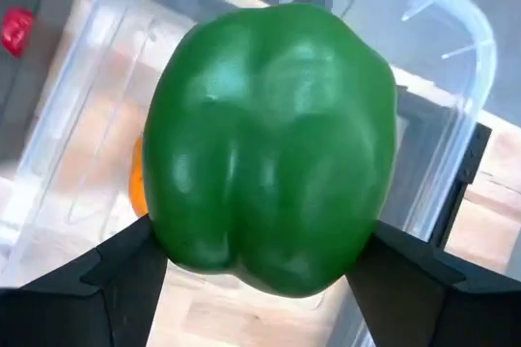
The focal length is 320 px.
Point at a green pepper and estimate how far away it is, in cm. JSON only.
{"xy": [269, 148], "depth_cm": 7.2}
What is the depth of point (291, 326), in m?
0.314
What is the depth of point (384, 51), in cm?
20.3
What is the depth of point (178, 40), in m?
0.276
